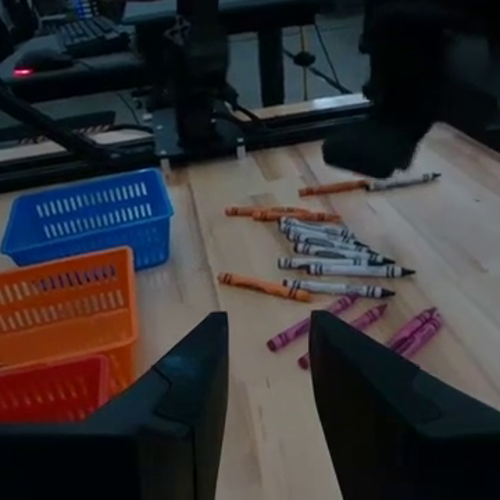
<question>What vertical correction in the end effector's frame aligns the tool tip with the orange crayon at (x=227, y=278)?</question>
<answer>For the arm to point straight at the orange crayon at (x=227, y=278), its up/down shift in the gripper's frame is 4.3 inches down.</answer>
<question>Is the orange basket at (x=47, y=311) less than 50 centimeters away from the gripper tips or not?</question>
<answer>Yes.</answer>
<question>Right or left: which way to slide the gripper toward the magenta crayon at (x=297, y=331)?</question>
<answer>I'd say right.</answer>
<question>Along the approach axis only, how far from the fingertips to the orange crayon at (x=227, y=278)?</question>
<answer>Roughly 10.9 inches ahead of the tips.</answer>
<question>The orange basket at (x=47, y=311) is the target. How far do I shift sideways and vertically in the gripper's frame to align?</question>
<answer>Aligning the claw with the orange basket at (x=47, y=311) in the gripper frame takes 6.2 inches to the left and 4.9 inches down.</answer>
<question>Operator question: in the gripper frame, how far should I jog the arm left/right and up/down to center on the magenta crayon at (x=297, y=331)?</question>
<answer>Move the gripper 1.8 inches to the right and 4.8 inches down.</answer>
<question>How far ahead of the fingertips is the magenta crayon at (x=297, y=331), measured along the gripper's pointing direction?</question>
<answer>The magenta crayon at (x=297, y=331): 8.1 inches.</answer>
